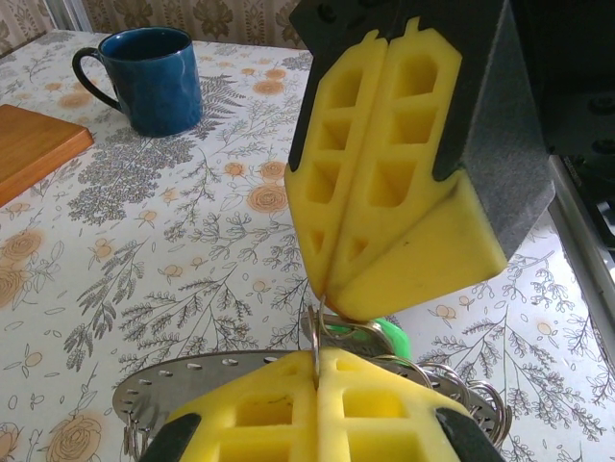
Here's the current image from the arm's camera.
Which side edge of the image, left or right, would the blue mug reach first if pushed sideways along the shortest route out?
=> left
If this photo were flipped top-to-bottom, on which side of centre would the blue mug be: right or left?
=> left
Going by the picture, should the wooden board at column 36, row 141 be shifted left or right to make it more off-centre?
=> left
